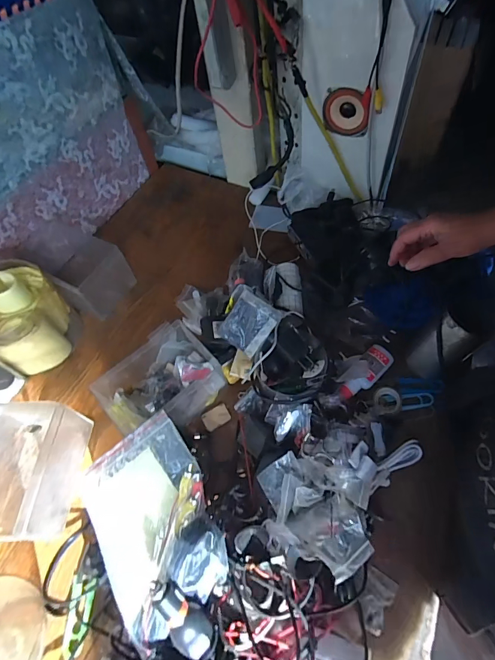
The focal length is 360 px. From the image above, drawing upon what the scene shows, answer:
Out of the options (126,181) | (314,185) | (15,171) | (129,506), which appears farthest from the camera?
(126,181)

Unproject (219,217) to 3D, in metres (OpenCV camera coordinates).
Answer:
(-0.051, -0.223, 0.693)

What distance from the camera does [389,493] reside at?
46.0cm

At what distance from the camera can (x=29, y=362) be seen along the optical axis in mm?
565

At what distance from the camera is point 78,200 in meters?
0.660

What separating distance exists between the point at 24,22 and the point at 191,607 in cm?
71.6

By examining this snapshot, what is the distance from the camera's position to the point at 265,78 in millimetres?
537

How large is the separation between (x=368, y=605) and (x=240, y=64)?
71.0cm

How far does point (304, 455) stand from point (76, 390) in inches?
13.66

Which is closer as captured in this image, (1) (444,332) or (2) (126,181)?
(1) (444,332)

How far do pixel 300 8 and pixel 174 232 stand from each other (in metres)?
0.428

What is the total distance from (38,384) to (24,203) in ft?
0.905

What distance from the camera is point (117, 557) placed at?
0.428m

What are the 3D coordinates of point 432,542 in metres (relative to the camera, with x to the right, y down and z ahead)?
(0.218, 0.241, 0.434)

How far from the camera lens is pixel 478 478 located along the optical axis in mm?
344

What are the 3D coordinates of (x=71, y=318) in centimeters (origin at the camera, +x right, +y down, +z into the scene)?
(-27.8, -2.6, 62.7)

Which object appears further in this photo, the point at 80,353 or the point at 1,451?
the point at 80,353

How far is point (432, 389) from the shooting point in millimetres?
497

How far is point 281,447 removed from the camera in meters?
0.465

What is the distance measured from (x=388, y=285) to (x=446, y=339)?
11.4 centimetres

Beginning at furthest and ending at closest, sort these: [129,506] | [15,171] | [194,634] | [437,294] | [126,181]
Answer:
[126,181], [15,171], [437,294], [129,506], [194,634]

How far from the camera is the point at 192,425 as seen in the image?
1.745 feet

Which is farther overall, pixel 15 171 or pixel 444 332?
pixel 15 171
